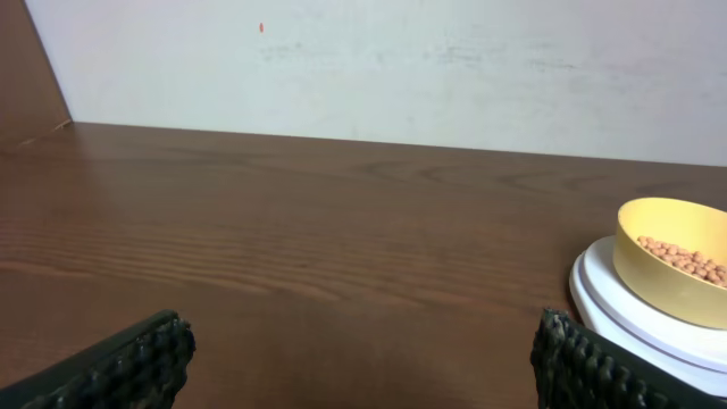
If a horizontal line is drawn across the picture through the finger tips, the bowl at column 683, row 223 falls above it.
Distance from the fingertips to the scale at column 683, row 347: 28 cm.
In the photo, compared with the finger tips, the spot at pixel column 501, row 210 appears higher.
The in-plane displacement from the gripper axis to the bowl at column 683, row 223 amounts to 28 cm right and 8 cm down.
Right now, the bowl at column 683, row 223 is 36 cm from the gripper tips.
